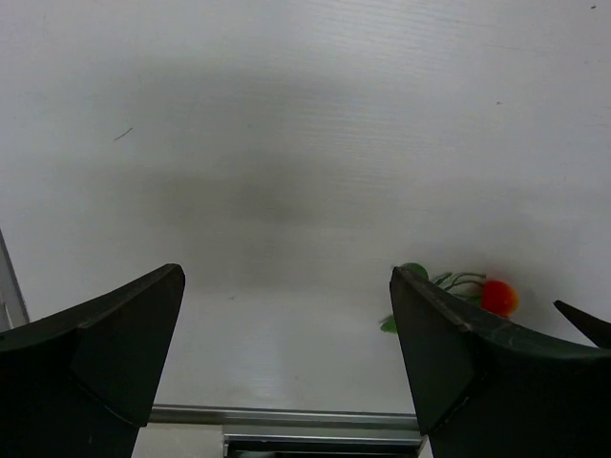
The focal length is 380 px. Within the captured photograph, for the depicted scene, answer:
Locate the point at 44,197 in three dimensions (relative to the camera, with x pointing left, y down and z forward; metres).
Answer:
(0.162, -0.022, 0.237)

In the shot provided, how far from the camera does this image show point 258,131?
221mm

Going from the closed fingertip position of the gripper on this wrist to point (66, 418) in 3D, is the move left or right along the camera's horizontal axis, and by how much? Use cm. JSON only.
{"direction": "left", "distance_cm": 4.3}

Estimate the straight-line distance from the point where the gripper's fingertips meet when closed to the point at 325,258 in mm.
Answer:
121

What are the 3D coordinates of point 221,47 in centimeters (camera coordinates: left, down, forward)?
(4.0, -9.8, 19.7)

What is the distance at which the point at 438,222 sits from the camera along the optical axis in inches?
10.12

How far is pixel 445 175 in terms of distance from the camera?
9.42 inches

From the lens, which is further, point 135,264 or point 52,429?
point 135,264

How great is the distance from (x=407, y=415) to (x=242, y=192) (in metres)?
0.28

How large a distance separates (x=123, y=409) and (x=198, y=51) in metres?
0.17

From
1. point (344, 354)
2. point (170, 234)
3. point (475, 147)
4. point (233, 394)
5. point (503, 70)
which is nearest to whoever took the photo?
point (503, 70)

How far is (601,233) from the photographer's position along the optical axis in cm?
26.7

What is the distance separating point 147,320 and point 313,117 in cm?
14.9

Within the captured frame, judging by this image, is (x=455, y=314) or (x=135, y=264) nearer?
(x=455, y=314)

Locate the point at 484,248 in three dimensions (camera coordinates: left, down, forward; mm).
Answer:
(-135, 12, 270)

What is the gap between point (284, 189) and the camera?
0.788 feet

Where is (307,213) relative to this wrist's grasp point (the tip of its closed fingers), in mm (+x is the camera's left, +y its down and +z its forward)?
(-12, -30, 100)

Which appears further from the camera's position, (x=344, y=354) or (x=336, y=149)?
(x=344, y=354)

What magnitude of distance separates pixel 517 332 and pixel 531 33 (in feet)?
0.63

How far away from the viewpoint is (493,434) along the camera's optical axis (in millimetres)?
73

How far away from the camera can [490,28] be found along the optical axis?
197mm

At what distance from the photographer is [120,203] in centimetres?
24.1

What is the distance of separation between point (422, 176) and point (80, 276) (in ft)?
0.81

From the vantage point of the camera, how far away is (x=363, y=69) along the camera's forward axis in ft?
0.67

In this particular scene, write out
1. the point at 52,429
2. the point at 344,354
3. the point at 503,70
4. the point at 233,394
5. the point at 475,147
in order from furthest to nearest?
the point at 233,394, the point at 344,354, the point at 475,147, the point at 503,70, the point at 52,429

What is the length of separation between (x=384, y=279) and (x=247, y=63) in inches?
6.87

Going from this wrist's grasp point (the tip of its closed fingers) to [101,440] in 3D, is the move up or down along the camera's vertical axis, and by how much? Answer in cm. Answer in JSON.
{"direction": "down", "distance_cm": 3.4}
